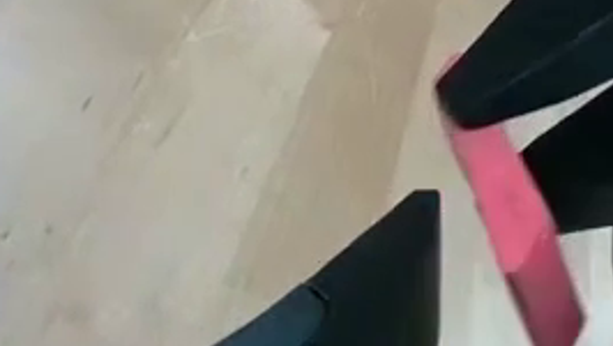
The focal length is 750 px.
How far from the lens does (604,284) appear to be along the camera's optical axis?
35.1 centimetres

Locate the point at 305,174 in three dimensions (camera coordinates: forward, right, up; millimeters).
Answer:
(269, 1, 0)

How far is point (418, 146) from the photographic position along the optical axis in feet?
1.029

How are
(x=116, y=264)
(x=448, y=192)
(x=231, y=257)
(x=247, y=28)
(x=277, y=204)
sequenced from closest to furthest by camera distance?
(x=116, y=264), (x=231, y=257), (x=277, y=204), (x=247, y=28), (x=448, y=192)

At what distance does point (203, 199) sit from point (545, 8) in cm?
15.2

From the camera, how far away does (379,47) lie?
330mm

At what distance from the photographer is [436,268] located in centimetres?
10.1

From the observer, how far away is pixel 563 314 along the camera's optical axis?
0.094 metres

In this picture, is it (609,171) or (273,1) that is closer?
(609,171)

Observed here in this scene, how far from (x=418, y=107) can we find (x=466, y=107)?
224 mm

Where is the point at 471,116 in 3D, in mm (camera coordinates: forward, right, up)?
(104, 24, 8)

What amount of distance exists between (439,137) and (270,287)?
12.1 cm

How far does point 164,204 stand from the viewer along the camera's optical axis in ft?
0.758

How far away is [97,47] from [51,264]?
0.072 meters

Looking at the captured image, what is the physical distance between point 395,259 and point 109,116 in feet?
0.552

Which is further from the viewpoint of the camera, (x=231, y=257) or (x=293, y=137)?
(x=293, y=137)

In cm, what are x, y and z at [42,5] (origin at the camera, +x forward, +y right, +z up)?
(23.8, -7.8, 5.1)

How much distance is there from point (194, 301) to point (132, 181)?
0.128ft

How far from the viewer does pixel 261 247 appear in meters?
0.245

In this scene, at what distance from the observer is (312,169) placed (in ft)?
0.893

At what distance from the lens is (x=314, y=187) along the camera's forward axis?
0.882 ft

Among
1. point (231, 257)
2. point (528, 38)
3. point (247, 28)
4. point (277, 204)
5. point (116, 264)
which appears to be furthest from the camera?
point (247, 28)

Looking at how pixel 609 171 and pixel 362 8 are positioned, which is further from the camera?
pixel 362 8
